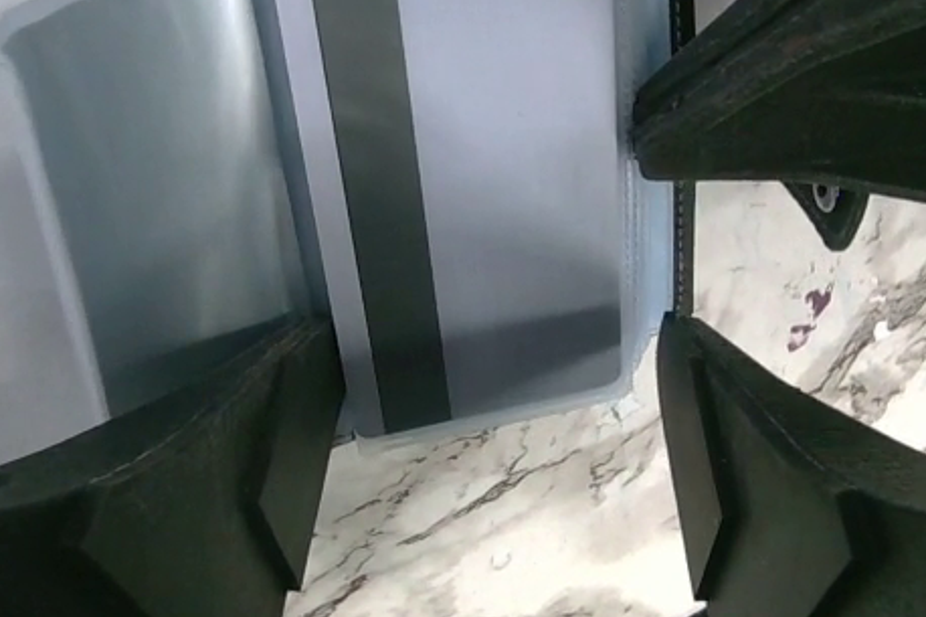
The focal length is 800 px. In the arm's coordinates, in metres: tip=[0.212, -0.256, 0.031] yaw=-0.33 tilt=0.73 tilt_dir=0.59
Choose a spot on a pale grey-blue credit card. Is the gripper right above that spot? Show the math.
Pale grey-blue credit card: pixel (476, 183)
Going straight down, the gripper lands at: (496, 334)
Error right in the picture ≈ -0.004 m
Error up in the picture ≈ 0.030 m
Picture right, in the arm's axes = (cos(yaw), sin(yaw)) = (cos(-0.33), sin(-0.33)) = (0.946, -0.324)
Picture up, in the arm's axes = (-sin(yaw), cos(yaw)) = (0.324, 0.946)
Move = error right · picture right + error up · picture up = -0.004 · (0.946, -0.324) + 0.030 · (0.324, 0.946) = (0.006, 0.030) m
Target = tip + move = (0.212, -0.256) + (0.006, 0.030) = (0.218, -0.226) m
Length of the move = √(0.006² + 0.030²) = 0.031 m
Lined up (within 0.02 m)? 0.031 ≥ 0.02, so no
